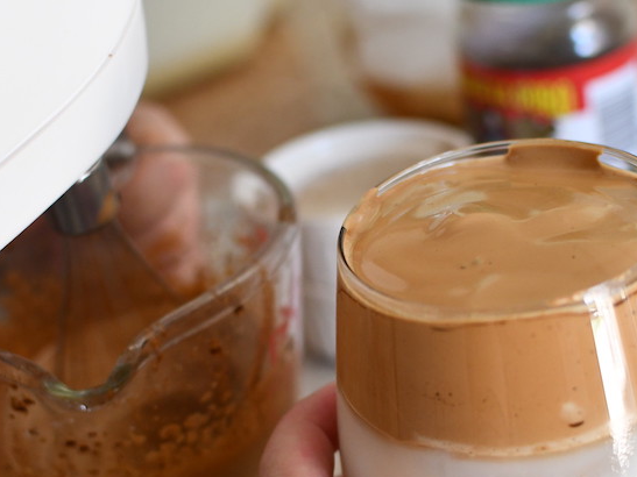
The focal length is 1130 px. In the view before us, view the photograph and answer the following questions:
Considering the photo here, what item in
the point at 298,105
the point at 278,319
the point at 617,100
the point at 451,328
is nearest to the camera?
the point at 451,328

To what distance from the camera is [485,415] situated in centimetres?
29

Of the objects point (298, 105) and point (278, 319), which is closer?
point (278, 319)

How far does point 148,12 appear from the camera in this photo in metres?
0.88

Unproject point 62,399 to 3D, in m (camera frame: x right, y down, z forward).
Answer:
(-0.09, 0.06, 0.39)

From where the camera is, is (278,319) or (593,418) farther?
(278,319)

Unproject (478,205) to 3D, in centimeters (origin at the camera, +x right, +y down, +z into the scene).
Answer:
(5, -1, 33)

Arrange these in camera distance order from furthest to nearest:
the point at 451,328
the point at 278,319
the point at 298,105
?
the point at 298,105, the point at 278,319, the point at 451,328

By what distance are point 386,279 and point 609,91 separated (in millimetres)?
336

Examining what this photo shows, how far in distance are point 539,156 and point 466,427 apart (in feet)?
0.32

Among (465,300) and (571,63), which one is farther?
(571,63)

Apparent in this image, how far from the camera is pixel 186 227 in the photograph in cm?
54

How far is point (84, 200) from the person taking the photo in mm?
424

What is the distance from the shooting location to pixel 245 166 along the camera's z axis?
51 centimetres

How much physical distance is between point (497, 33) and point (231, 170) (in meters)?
0.20

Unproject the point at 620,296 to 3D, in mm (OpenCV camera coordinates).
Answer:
(76, 14, 282)

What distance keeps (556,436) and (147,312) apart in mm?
251

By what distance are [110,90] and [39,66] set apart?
0.11ft

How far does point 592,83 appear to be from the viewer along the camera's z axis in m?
0.59

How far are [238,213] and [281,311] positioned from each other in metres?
0.10

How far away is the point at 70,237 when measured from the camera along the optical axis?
0.46m

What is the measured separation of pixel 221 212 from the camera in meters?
0.54

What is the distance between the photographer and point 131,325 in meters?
0.49
